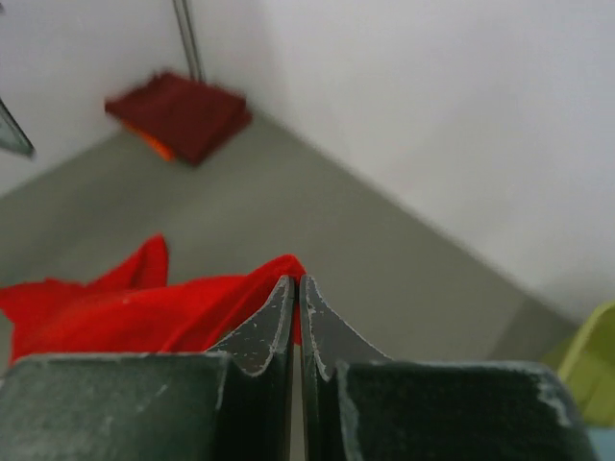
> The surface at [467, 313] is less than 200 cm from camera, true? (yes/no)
Yes
